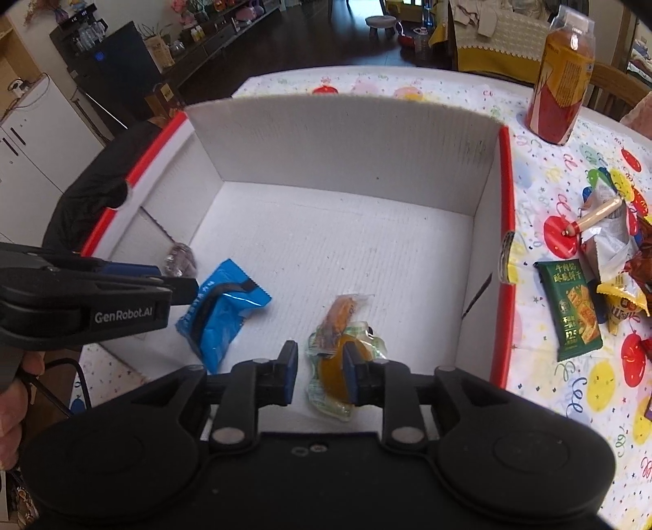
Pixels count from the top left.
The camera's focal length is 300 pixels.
depth reading for the blue packet @ (222, 308):
8.5 inches
depth offset the surface at (190, 86) relative to the box @ (338, 131):
73.2 inches
measured depth of the green packet @ (575, 310):
7.3 inches
the surface at (507, 215) depth estimate:
5.2 inches
the surface at (461, 283) range from camera:
8.9 inches
farther object (the surface at (298, 339) | the surface at (188, 51)):
The surface at (188, 51)
depth of the surface at (492, 246):
6.2 inches
the surface at (389, 129) observed depth:
8.0 inches
